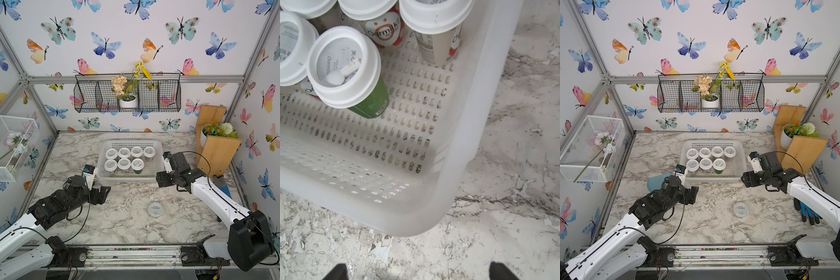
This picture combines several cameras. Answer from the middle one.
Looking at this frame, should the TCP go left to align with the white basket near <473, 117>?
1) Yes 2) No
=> 2
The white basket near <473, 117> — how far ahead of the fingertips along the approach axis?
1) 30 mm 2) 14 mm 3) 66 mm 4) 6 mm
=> 3
